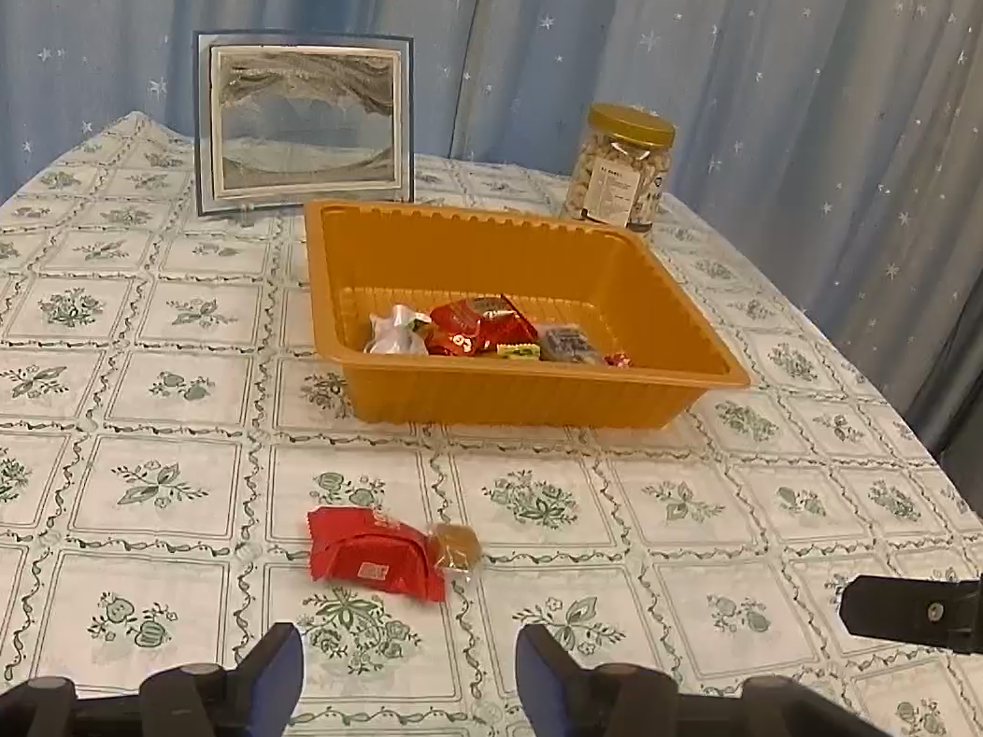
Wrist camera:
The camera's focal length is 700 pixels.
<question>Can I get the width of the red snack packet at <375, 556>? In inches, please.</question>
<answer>Roughly 1.3 inches.</answer>
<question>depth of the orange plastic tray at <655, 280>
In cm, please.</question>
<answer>Around 49.0 centimetres.</answer>
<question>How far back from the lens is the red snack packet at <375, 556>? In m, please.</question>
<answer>Looks like 0.309 metres.</answer>
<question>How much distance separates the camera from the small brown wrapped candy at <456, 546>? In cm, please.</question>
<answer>Maybe 32.8 centimetres.</answer>
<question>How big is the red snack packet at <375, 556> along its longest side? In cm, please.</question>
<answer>5.9 centimetres or so.</answer>
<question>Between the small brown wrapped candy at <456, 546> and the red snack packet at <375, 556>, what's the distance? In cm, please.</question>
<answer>Somewhere around 4.2 centimetres.</answer>
